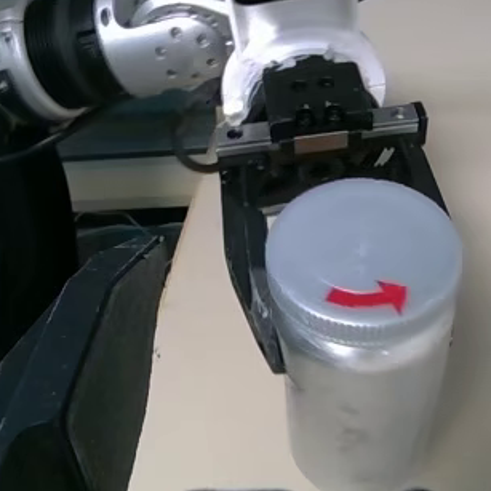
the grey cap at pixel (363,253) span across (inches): 1.9
